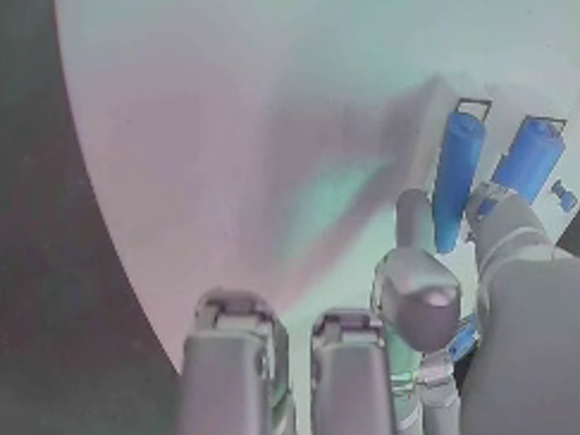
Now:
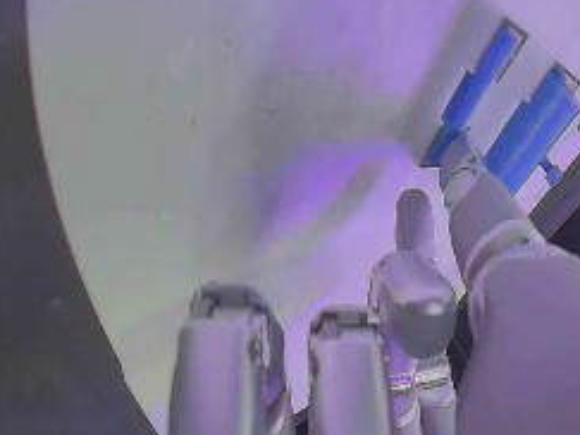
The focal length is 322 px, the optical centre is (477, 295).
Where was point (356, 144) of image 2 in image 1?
[355, 215]
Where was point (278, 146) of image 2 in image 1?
[287, 230]
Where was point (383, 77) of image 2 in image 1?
[366, 161]
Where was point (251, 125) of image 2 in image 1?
[262, 220]
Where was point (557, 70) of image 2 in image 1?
[535, 116]
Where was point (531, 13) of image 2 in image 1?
[503, 67]
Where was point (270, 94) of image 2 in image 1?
[273, 196]
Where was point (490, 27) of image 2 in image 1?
[452, 100]
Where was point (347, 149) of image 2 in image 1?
[347, 220]
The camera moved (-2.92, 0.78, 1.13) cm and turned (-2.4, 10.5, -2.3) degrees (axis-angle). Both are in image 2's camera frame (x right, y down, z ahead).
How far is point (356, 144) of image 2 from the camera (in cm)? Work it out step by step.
In image 1: (355, 215)
Lens distortion: too large to triangulate
Depth by eye: about 10.3 cm
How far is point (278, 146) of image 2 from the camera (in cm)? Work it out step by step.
In image 1: (287, 230)
Lens distortion: too large to triangulate
Depth by eye: about 7.8 cm
